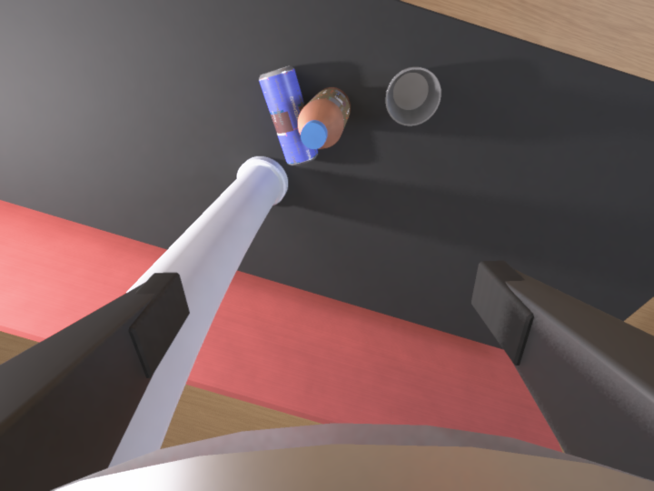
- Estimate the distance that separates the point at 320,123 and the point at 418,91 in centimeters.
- Approximately 19 centimeters
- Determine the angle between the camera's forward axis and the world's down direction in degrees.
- Approximately 35 deg
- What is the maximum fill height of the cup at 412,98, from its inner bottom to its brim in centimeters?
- Approximately 5 centimeters
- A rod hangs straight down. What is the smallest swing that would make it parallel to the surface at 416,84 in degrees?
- Approximately 90 deg
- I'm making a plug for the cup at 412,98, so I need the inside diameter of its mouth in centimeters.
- Approximately 7 centimeters
